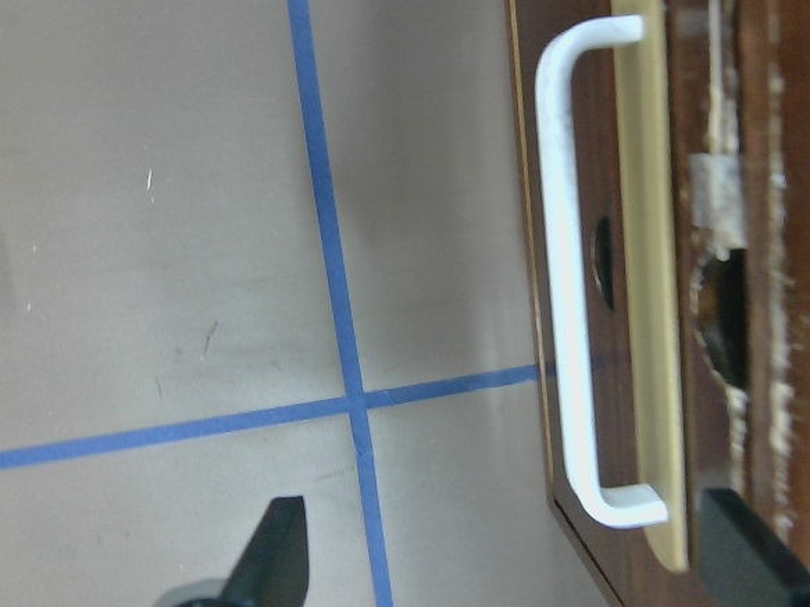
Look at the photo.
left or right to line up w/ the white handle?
It's right for the white handle.
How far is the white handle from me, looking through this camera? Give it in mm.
It's 215 mm away.
